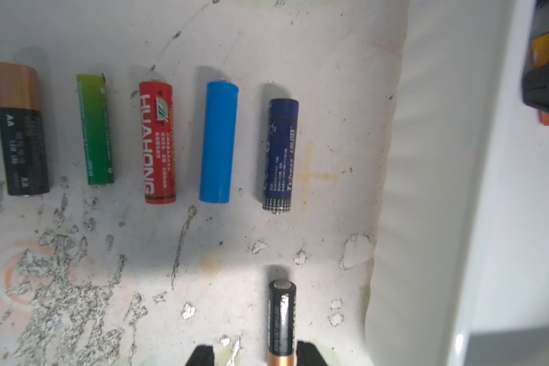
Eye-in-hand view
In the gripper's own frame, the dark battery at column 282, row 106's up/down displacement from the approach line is 66 mm up.
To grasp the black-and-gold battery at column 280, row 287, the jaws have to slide right.
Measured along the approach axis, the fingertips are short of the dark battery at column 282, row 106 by 57 mm.
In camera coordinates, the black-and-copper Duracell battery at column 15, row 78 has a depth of 103 mm.
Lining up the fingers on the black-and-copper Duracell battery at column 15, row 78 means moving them 92 mm left and 78 mm up.
